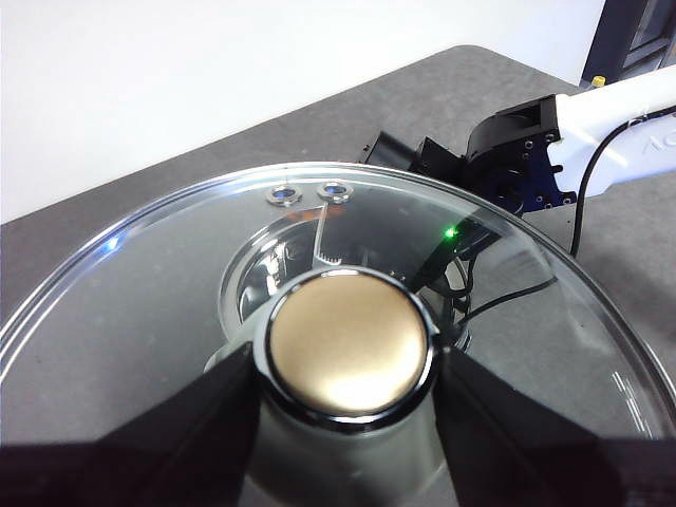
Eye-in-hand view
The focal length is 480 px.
**By how much does the camera's distance to the spot at pixel 235,43 exceed its distance to the spot at pixel 527,153? (in centimetres) Tell me briefly.**
40.3cm farther.

**What's the camera depth reading for the spot at pixel 467,184? (in centimetres) Tell me briefly.**
Estimated at 41.2cm.

**What's the camera depth reading for the spot at pixel 482,55? (in centimetres) Tell me briefly.**
Depth: 113.6cm.

